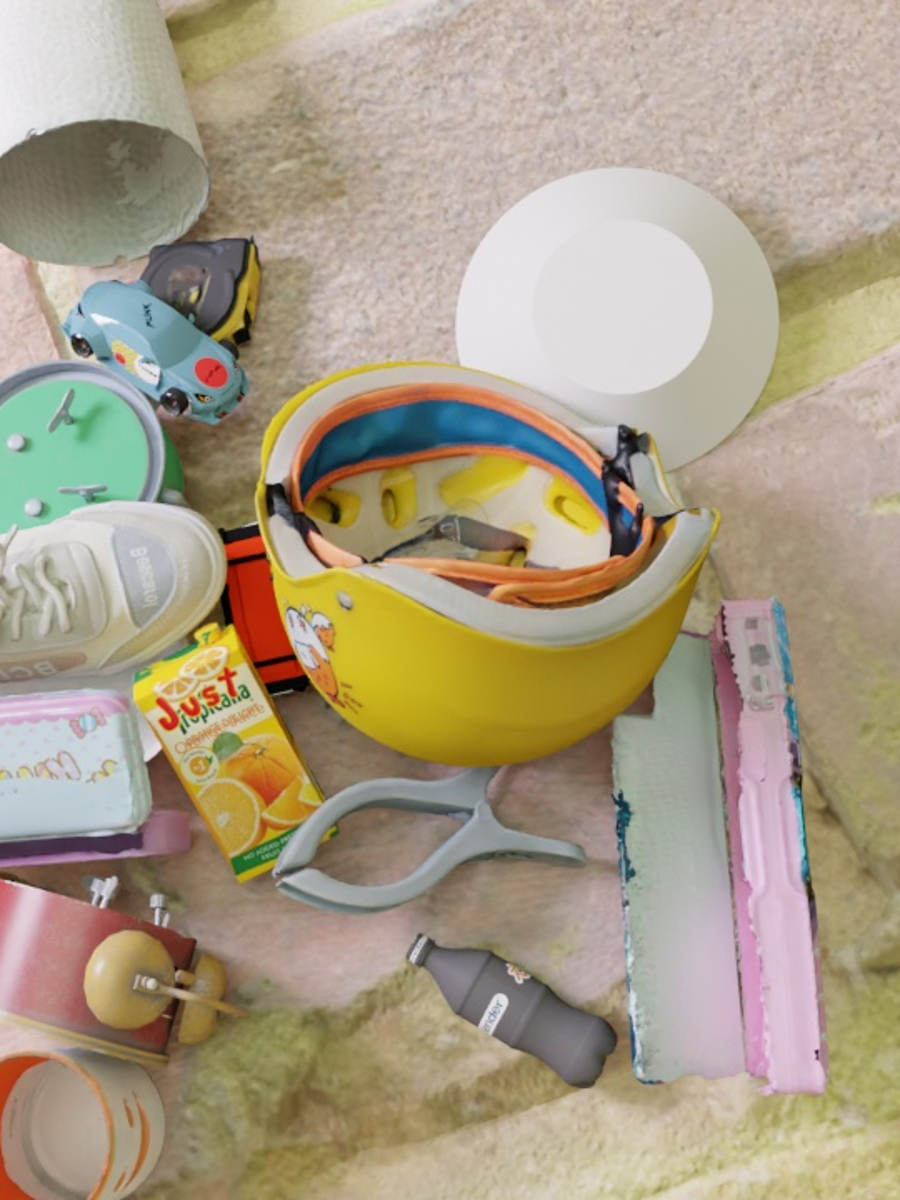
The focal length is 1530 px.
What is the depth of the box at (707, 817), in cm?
74.2
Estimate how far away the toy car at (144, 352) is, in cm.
83.8
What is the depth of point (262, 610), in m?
0.806
